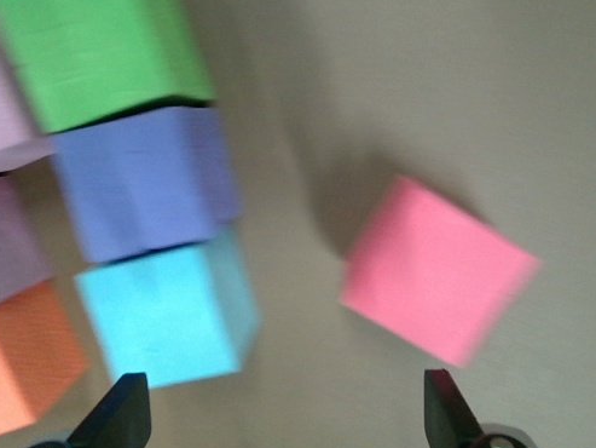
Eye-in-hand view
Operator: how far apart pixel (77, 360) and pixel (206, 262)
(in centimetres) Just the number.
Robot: 13.6
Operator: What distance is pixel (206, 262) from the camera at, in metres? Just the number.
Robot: 0.214
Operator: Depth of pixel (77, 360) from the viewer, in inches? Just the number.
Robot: 11.4
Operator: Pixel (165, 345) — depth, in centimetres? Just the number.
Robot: 21.6
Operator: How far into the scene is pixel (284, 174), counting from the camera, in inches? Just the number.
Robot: 10.2
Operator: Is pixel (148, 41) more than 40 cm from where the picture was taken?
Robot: no
